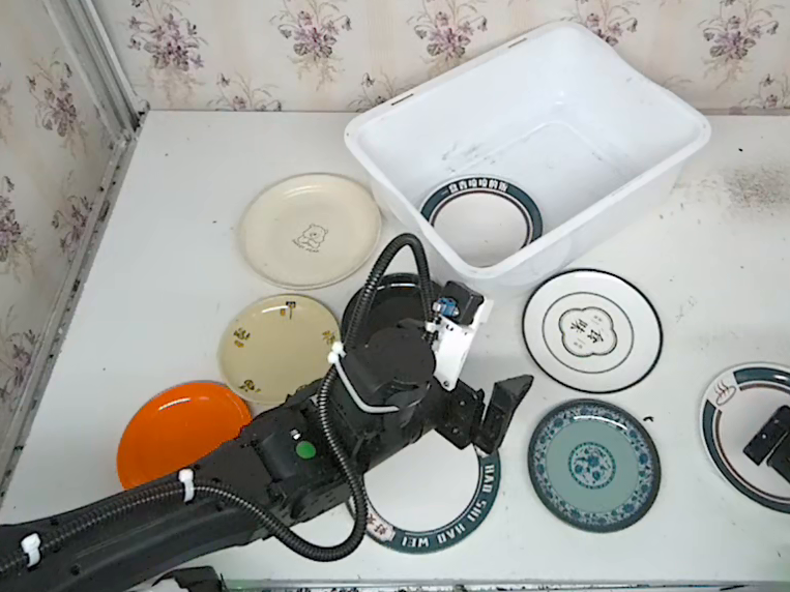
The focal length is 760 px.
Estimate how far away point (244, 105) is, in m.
1.263
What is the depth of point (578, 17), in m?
1.182
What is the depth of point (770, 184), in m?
1.158
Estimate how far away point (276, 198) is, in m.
1.108
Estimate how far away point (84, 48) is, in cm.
112.7
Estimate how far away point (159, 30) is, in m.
1.175
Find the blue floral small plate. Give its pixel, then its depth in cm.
(593, 467), 86.4 cm
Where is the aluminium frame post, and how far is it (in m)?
(132, 108), 1.241 m
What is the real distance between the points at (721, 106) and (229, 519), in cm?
104.0
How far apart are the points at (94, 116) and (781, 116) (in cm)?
111.4
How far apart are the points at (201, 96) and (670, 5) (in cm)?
76.5
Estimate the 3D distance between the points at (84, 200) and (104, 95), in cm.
16.9
